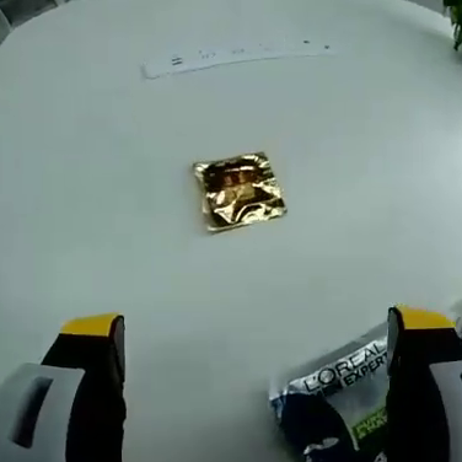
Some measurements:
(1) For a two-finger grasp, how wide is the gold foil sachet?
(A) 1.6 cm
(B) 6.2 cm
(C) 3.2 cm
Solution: B
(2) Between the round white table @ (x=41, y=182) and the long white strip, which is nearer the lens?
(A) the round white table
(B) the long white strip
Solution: A
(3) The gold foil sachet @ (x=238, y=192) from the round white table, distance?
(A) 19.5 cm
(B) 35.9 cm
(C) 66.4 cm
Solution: A
